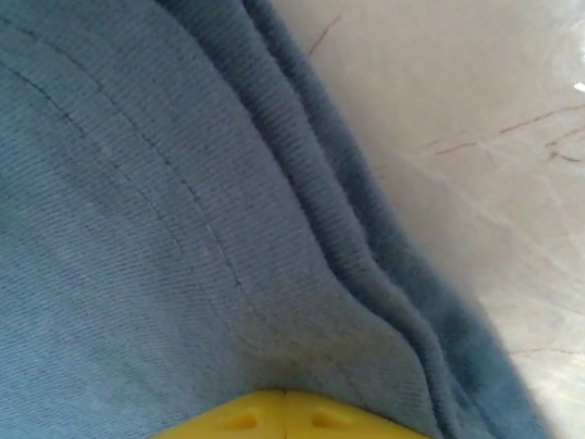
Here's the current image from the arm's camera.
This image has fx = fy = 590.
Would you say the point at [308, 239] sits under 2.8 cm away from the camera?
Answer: Nope
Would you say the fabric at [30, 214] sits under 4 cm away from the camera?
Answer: Nope
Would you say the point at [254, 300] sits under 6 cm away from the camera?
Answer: Nope
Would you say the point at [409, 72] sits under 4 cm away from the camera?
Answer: Nope
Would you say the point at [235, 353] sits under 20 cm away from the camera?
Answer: Yep
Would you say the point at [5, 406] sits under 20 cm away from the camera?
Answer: Yep
